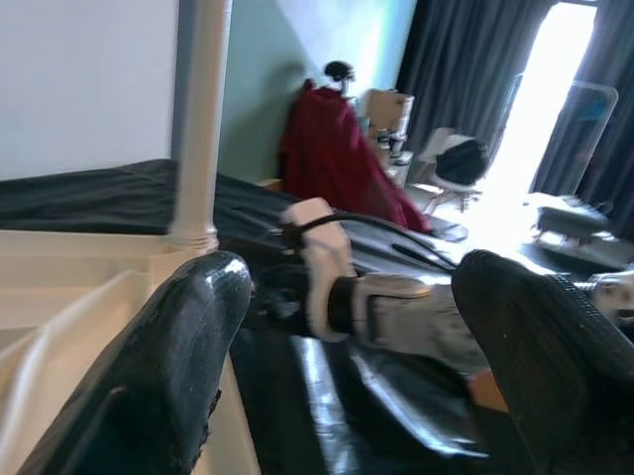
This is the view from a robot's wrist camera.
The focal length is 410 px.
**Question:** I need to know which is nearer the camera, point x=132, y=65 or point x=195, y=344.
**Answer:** Point x=195, y=344.

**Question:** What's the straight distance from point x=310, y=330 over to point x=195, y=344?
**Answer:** 0.286 m.

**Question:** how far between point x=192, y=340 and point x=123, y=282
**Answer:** 0.366 m.

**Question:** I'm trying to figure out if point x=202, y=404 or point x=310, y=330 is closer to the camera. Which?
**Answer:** Point x=202, y=404.

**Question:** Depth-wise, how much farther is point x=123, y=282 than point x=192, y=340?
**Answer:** 0.322 m.

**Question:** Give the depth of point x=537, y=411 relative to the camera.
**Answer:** 0.070 m.

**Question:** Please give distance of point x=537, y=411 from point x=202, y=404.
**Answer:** 0.059 m.

